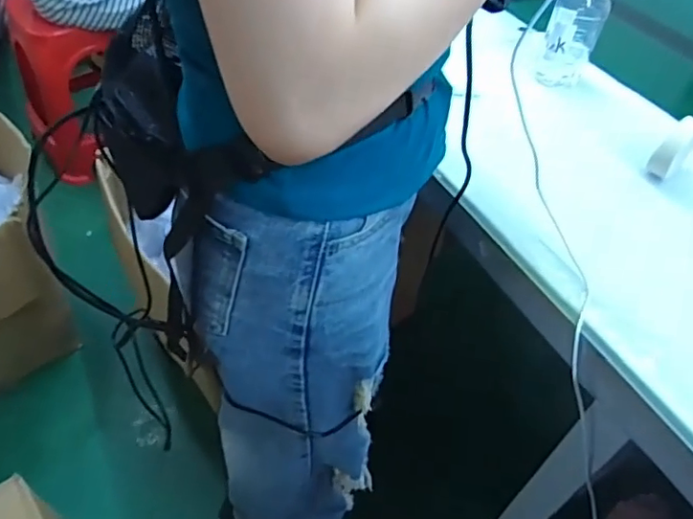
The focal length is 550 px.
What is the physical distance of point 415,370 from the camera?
1276 mm

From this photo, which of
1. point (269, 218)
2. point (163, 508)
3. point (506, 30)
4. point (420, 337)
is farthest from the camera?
point (420, 337)

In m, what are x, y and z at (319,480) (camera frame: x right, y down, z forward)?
(-0.039, 0.308, 0.778)

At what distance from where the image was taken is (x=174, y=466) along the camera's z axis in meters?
1.059

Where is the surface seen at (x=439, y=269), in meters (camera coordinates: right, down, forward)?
(0.214, 0.022, 1.283)

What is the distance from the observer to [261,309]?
17.42 inches

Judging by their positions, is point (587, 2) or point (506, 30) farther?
point (506, 30)

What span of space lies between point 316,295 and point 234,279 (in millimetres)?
66

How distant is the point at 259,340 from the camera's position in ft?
1.528

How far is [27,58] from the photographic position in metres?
1.421

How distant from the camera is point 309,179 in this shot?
1.238 feet

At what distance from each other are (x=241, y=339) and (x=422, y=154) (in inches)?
8.53

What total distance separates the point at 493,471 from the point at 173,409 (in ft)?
2.069

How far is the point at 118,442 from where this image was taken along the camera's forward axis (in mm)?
1087

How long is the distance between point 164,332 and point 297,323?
14.7 cm

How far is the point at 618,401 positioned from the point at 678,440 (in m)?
0.059

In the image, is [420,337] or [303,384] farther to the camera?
[420,337]

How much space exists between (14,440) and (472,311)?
38.12 inches

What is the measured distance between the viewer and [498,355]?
111.6 cm

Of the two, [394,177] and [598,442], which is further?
[598,442]

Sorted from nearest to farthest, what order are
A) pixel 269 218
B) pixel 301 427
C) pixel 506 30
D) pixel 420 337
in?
pixel 269 218 → pixel 301 427 → pixel 506 30 → pixel 420 337

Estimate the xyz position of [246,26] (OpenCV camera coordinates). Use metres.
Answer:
(-0.041, -0.096, 0.221)

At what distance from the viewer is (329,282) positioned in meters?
0.423
